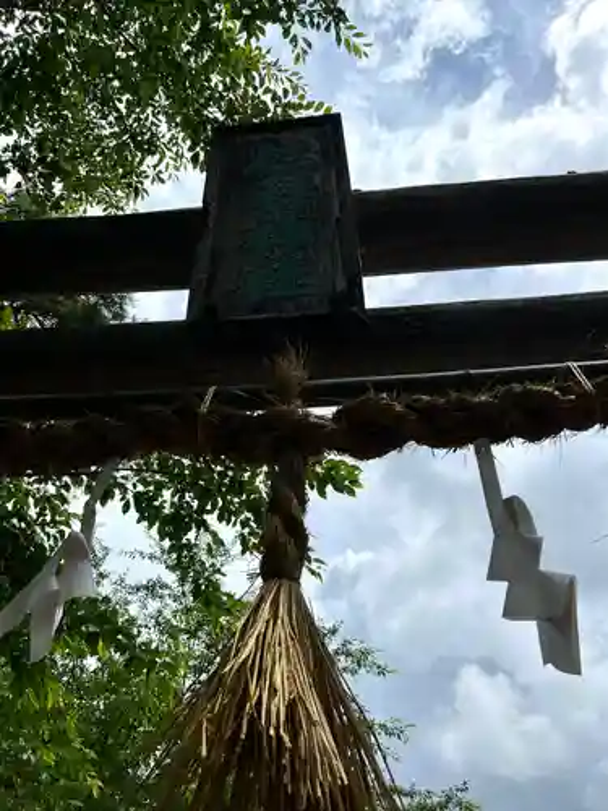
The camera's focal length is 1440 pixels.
the point at (219, 313) depth (from camera):
322 centimetres
less depth (the folded white paper streamer at (527, 573) vs the green weathered plaque at (278, 224)):
the folded white paper streamer
estimated depth of the point at (276, 571):
243 centimetres
